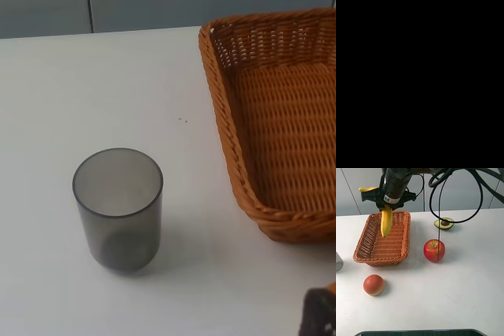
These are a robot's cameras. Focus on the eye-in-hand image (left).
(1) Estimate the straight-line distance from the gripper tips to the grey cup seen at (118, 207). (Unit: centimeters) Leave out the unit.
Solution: 24.2
